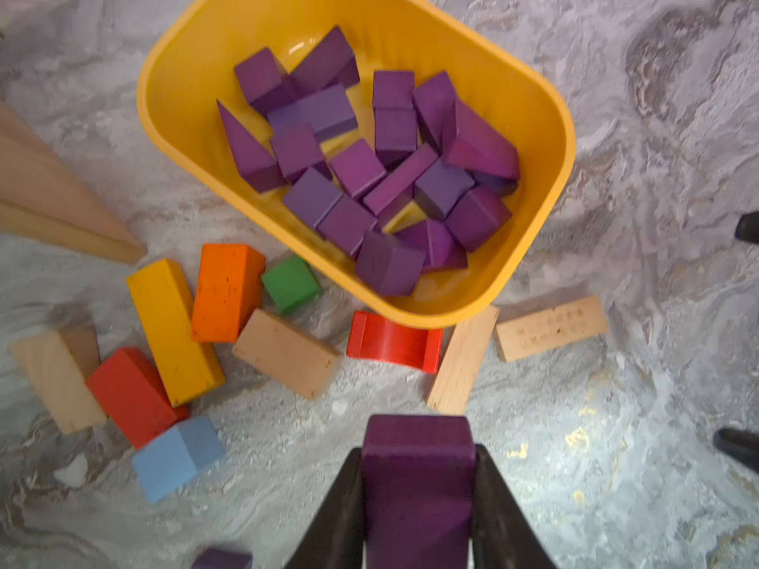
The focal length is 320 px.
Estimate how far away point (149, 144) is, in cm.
25.0
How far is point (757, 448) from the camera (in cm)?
10.6
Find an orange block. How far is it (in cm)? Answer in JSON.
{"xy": [227, 299], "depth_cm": 20.2}
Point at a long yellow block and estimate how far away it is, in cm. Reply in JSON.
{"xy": [161, 293], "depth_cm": 21.6}
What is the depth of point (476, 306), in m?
0.168
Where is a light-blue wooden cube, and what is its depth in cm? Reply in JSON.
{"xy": [186, 449], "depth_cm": 18.7}
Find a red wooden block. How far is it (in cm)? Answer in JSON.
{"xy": [382, 340], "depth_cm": 21.2}
